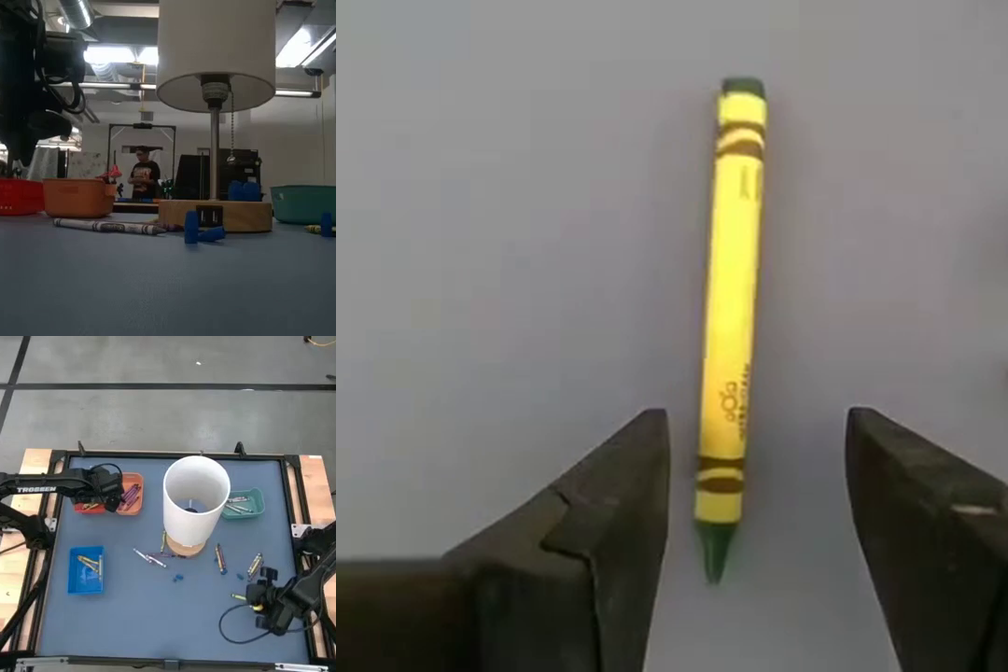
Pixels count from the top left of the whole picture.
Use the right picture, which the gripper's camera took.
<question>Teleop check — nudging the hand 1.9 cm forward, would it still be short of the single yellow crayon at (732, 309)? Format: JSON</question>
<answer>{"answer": false}</answer>
